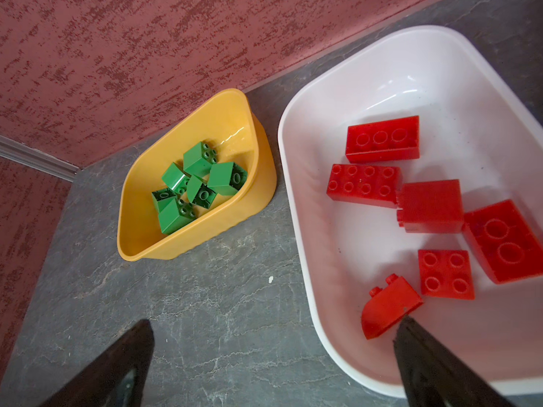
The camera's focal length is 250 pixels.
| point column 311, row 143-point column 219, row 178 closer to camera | Point column 311, row 143 |
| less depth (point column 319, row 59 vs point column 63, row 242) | Point column 319, row 59 |
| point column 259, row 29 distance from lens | 34.3cm |
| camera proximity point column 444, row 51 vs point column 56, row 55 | Point column 444, row 51 |
